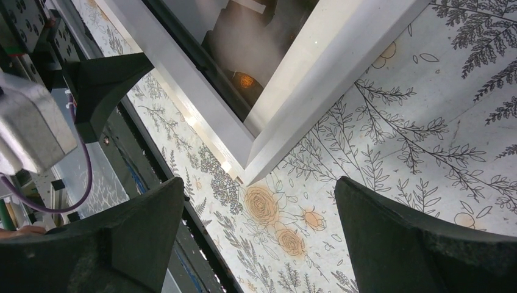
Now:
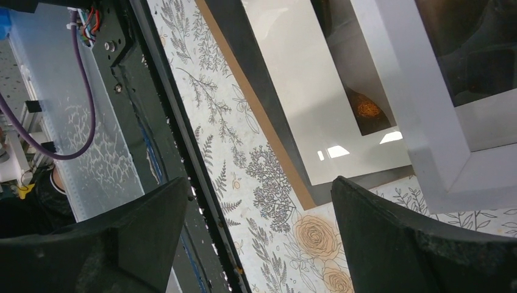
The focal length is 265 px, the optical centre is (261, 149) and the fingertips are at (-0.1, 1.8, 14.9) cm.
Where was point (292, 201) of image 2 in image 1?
[235, 180]
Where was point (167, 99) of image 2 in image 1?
[141, 135]
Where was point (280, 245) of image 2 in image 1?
[242, 226]
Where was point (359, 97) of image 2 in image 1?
[238, 75]
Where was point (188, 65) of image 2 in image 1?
[144, 100]
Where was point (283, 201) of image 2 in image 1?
[230, 184]
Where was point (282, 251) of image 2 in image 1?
[245, 231]
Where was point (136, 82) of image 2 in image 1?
[118, 130]
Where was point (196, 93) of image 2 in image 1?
[154, 120]
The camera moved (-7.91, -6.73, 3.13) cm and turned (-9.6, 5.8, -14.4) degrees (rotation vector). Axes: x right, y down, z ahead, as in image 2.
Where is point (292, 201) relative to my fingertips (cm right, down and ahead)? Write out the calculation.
Match in image 1: (235, 180)
Lens distortion: small
Without the rotation = (235, 180) rotated by (9.6, -5.8, 14.4) degrees = (206, 125)
Shift in x = 206 − 292 = -86 px
Pixels from centre = 206 − 261 = -55 px
Depth = (focal length × move right − pixels from centre × move ahead) ÷ shift = (265 × (-7.91) − (-55) × 3.13) ÷ (-86) = (-2096.15 − (-172.15)) ÷ (-86) = -1924 ÷ (-86) = 22.4 cm
Right of the camera = (x − centre x) × depth ÷ focal length = (292 − 261) × 22.4 ÷ 265 = 2.6 cm
Down from the camera = (y − centre y) × depth ÷ focal length = (201 − 149) × 22.4 ÷ 265 = 4.4 cm
From the fingertips = (right, down, depth) − fingertips = (2.6, 4.4, 22.4) − (-0.1, 1.8, 14.9) = (2.7, 2.6, 7.5) cm
Is that point where the fingertips would close? no
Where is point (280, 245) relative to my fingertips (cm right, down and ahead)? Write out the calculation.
Match in image 1: (242, 226)
Lens distortion: small
Without the rotation = (242, 226) rotated by (9.6, -5.8, 14.4) degrees = (203, 171)
Shift in x = 203 − 280 = -77 px
Pixels from centre = 203 − 261 = -58 px
Depth = (focal length × move right − pixels from centre × move ahead) ÷ shift = (265 × (-7.91) − (-58) × 3.13) ÷ (-77) = (-2096.15 − (-181.54)) ÷ (-77) = -1914.61 ÷ (-77) = 24.9 cm
Right of the camera = (x − centre x) × depth ÷ focal length = (280 − 261) × 24.9 ÷ 265 = 1.8 cm
Down from the camera = (y − centre y) × depth ÷ focal length = (245 − 149) × 24.9 ÷ 265 = 9.0 cm
From the fingertips = (right, down, depth) − fingertips = (1.8, 9.0, 24.9) − (-0.1, 1.8, 14.9) = (1.9, 7.2, 10.0) cm
Is that point where the fingertips would close? no
